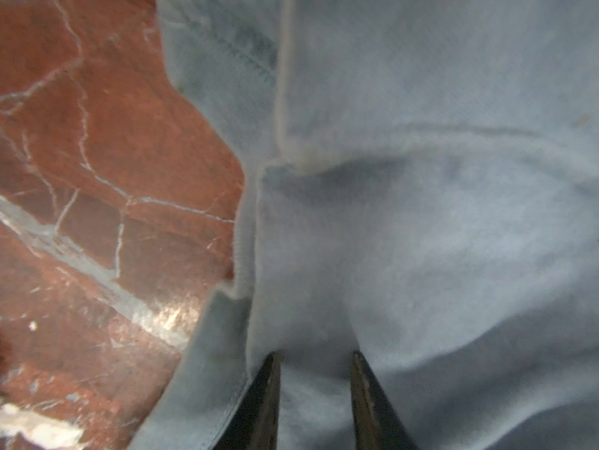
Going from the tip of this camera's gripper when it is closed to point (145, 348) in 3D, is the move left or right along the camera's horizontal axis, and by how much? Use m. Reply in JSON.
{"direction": "left", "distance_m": 0.060}

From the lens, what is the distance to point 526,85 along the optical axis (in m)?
0.066

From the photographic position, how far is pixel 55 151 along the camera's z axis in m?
0.081

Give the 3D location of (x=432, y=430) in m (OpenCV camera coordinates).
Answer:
(0.053, 0.077, 0.098)

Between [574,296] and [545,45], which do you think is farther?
[574,296]

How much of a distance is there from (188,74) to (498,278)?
12.0 centimetres

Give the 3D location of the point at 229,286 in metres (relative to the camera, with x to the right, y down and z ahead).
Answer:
(-0.024, 0.020, 0.091)

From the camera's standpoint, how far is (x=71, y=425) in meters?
0.096

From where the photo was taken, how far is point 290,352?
9.0 cm

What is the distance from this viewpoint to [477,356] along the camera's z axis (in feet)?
0.309

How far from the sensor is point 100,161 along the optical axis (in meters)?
0.082

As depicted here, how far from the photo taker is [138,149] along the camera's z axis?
0.083 metres

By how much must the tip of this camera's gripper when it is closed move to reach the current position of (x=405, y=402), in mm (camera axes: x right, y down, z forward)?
(37, 15, 4)

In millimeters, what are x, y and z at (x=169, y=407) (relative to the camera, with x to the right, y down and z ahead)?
(-47, 62, 95)

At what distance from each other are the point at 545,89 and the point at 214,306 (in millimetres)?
120

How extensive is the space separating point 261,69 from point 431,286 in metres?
0.086

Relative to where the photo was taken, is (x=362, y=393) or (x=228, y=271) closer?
(x=362, y=393)

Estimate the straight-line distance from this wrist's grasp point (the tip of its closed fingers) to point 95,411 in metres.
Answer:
0.079

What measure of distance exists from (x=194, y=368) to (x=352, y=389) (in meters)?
0.056

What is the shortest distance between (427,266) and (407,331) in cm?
2.4

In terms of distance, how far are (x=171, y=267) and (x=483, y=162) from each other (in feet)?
0.349

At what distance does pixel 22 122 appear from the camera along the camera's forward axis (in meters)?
0.078

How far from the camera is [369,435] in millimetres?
63

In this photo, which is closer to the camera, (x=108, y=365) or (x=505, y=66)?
(x=505, y=66)

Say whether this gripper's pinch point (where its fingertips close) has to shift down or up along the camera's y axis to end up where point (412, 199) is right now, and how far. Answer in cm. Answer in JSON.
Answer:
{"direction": "up", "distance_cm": 5.8}
